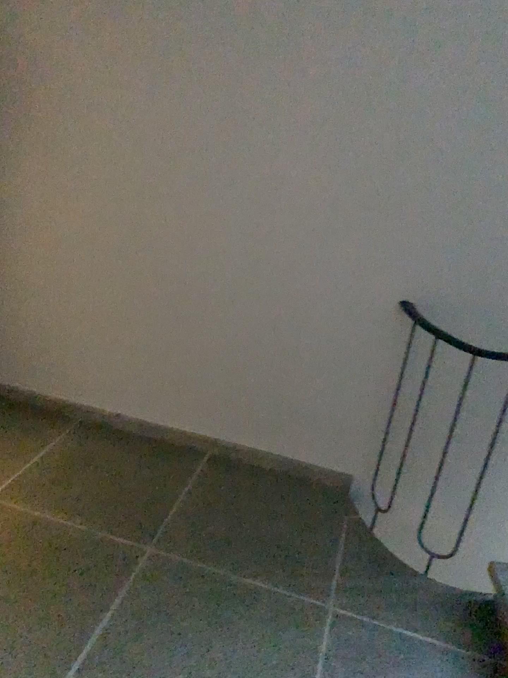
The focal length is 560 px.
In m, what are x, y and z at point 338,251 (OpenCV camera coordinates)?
(0.34, -0.32, 2.23)

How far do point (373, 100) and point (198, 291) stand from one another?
1.03 meters

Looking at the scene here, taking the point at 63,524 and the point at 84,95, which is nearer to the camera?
the point at 63,524

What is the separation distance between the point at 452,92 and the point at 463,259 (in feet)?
1.94

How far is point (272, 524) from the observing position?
2273mm

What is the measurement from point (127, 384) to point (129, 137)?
3.66ft

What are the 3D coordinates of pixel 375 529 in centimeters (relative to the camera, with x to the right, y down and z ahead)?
(56, 91, 258)

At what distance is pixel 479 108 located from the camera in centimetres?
194

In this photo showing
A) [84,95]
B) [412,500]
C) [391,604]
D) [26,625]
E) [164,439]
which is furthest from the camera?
[164,439]

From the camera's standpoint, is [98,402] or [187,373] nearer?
[187,373]

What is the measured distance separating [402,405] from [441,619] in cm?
81

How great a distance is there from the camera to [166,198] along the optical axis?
2.34m

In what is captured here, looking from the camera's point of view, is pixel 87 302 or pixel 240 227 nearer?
pixel 240 227

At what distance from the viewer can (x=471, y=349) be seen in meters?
2.22

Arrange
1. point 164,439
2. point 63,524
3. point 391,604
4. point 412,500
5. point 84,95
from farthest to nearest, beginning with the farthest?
point 164,439, point 412,500, point 84,95, point 63,524, point 391,604

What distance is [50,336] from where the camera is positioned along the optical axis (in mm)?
2715

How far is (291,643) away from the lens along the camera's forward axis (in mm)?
1779

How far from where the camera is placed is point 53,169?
243 cm

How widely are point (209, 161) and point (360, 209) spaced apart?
24.7 inches

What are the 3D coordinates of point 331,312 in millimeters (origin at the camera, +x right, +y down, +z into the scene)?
(321, -79, 2322)

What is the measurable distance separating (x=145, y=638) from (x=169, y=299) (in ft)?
4.35

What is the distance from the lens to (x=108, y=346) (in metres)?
2.65

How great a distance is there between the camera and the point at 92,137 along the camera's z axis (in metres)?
2.34
